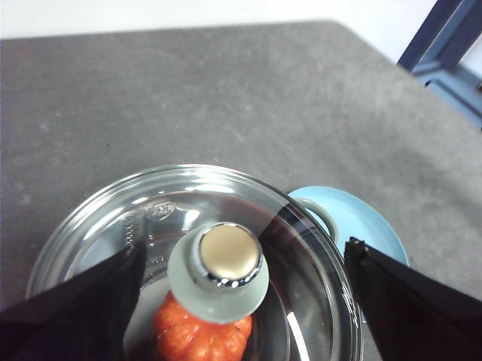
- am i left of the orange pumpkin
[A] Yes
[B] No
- B
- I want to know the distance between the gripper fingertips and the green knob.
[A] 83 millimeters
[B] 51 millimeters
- A
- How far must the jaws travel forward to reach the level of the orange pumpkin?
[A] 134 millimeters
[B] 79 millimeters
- B
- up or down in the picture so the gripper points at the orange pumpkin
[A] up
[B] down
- B
